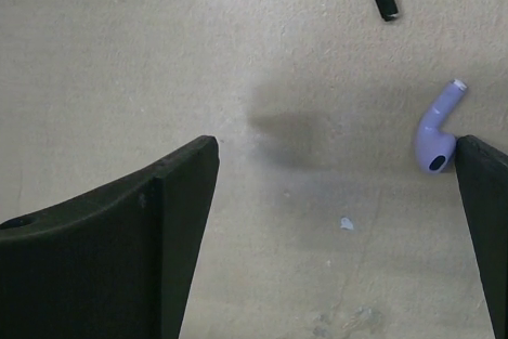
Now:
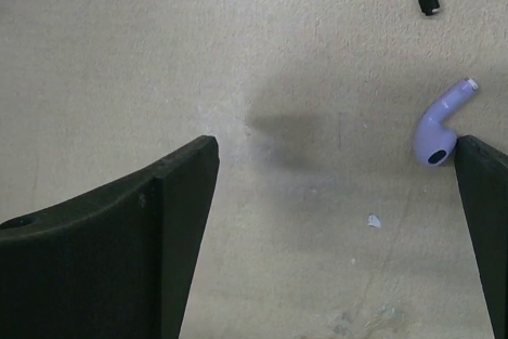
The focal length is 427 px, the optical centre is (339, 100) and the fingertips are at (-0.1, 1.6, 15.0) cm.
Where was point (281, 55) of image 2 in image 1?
[249, 63]
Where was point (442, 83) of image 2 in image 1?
[405, 87]
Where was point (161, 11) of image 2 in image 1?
[133, 23]
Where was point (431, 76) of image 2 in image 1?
[394, 79]
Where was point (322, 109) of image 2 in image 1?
[291, 115]
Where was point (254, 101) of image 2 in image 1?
[225, 108]
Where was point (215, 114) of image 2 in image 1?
[189, 121]
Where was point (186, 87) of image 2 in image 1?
[160, 96]
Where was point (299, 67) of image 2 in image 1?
[267, 74]
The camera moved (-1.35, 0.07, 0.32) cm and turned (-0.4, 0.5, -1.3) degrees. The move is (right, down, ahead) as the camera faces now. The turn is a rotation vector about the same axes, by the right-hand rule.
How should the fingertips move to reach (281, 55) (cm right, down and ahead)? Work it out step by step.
Match in image 1: (249, 63)
Lens distortion: small
Without the rotation = (249, 63) rotated by (0.4, -0.5, 1.3) degrees = (246, 58)
Shift in x = 246 - 281 = -35 px
Pixels from centre = 246 - 339 = -93 px
Depth = (focal length * move right - pixels from centre * move ahead) / shift = (427 * (-1.35) - (-93) * 0.32) / (-35) = (-576.45 - (-29.76)) / (-35) = -546.69 / (-35) = 15.6 cm
Right of the camera = (x - centre x) * depth / focal length = (281 - 339) * 15.6 / 427 = -2.1 cm
Down from the camera = (y - centre y) * depth / focal length = (55 - 100) * 15.6 / 427 = -1.6 cm
From the fingertips = (right, down, depth) - fingertips = (-2.1, -1.6, 15.6) - (-0.1, 1.6, 15.0) = (-2.0, -3.2, 0.6) cm
Between the fingers? no
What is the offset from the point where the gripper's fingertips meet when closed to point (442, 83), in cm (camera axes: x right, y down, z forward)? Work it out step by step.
Match in image 1: (405, 87)
Lens distortion: small
Without the rotation = (405, 87) rotated by (0.4, -0.5, 1.3) degrees = (402, 85)
Shift in x = 402 - 442 = -40 px
Pixels from centre = 402 - 339 = 63 px
Depth = (focal length * move right - pixels from centre * move ahead) / shift = (427 * (-1.35) - 63 * 0.32) / (-40) = (-576.45 - 20.16) / (-40) = -596.61 / (-40) = 14.9 cm
Right of the camera = (x - centre x) * depth / focal length = (442 - 339) * 14.9 / 427 = 3.6 cm
Down from the camera = (y - centre y) * depth / focal length = (83 - 100) * 14.9 / 427 = -0.6 cm
From the fingertips = (right, down, depth) - fingertips = (3.6, -0.6, 14.9) - (-0.1, 1.6, 15.0) = (3.7, -2.2, -0.1) cm
Between the fingers? no
